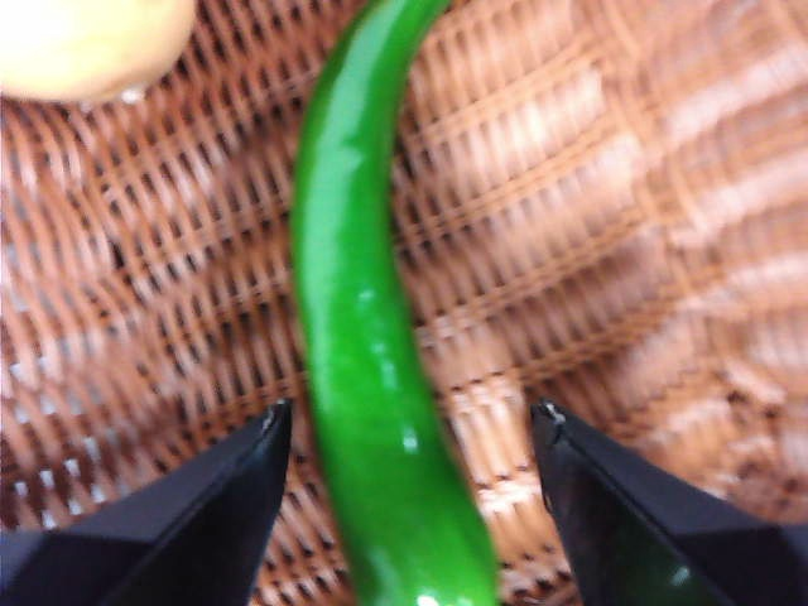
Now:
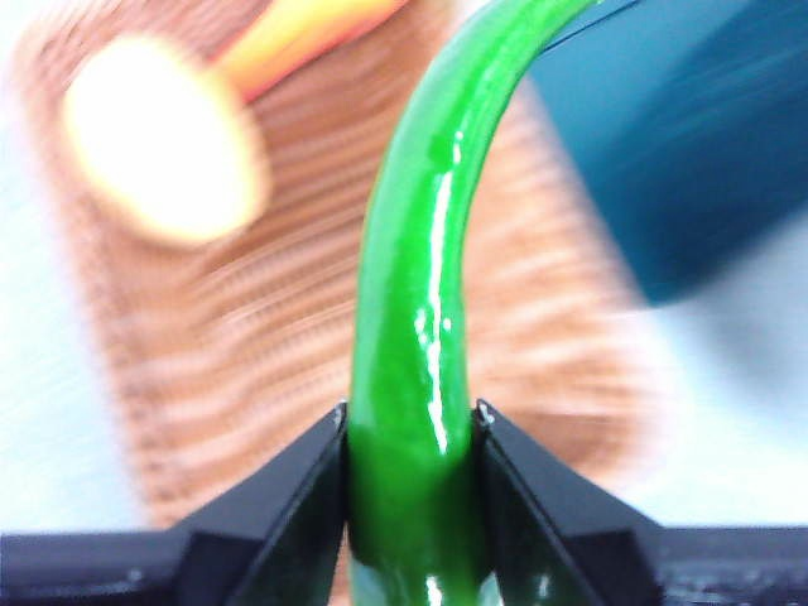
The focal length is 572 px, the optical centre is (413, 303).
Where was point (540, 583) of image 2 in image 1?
on the gripper
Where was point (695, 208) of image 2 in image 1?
out of view
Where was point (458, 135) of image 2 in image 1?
moved
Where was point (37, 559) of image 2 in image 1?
on the gripper
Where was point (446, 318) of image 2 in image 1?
moved
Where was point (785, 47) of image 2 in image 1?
out of view
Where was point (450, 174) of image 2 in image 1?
moved
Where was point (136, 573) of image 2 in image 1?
on the gripper
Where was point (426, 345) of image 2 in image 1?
moved
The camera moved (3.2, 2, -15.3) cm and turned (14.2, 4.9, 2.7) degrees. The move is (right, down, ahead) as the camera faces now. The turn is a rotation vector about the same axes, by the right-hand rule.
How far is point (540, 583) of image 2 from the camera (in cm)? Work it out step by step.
Match in image 1: it moves with the camera, so can't triangulate
Depth by eye ≈ 8.6 cm
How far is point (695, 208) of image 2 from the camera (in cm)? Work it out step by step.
Match in image 1: out of view, so can't triangulate
Depth by eye ≈ 32.1 cm
